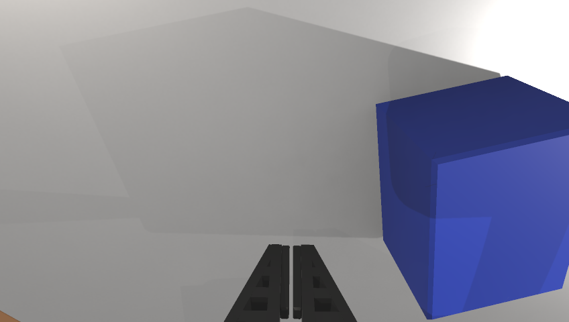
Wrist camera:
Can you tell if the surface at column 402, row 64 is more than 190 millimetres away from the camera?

No

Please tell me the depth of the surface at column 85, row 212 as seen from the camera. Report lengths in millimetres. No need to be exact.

114

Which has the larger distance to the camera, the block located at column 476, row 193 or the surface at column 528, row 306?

surface at column 528, row 306

